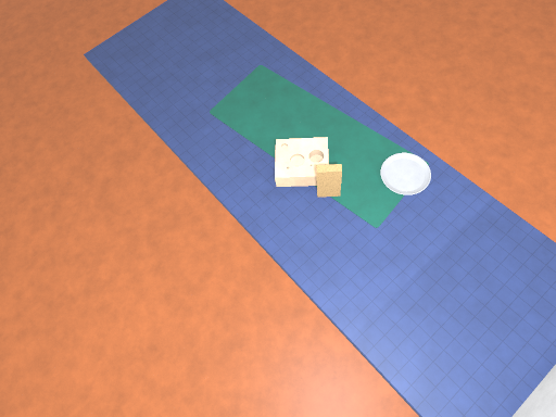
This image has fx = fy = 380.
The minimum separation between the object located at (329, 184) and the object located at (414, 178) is 12 cm.
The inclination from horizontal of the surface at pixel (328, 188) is 90°.
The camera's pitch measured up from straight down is 26°.
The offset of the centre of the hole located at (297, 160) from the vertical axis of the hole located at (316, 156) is 5 cm.
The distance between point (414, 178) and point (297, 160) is 32 cm.
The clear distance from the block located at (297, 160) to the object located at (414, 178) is 14 cm.
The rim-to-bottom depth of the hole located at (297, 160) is 1 cm.
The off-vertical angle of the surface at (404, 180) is 90°.
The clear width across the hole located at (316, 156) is 4 cm.
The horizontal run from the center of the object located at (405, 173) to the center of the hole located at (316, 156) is 24 cm.
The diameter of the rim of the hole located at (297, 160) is 4 cm.
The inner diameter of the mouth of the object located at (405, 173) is 13 cm.
